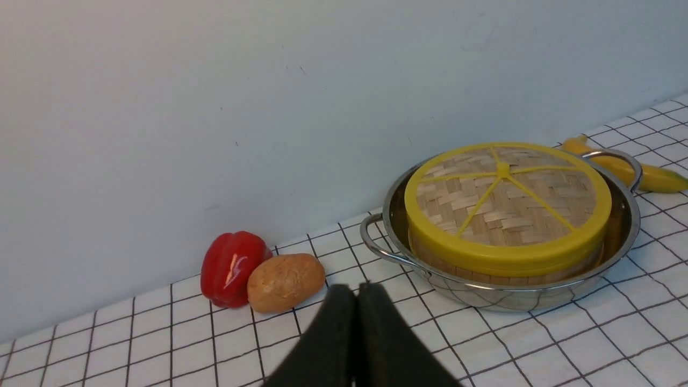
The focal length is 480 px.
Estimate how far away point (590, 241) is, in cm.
47.0
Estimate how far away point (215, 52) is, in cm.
52.9
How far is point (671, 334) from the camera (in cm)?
46.1
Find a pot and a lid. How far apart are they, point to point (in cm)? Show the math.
Pot: at (495, 297), depth ≈ 47.0 cm
Lid: at (507, 200), depth ≈ 50.7 cm
Gap in the image plane ≈ 9.6 cm
Depth gap = 50.7 − 47.0 = 3.7 cm
Distance = √(gap in the image plane² + depth gap²) = √(9.6² + 3.7²) = 10.3 cm
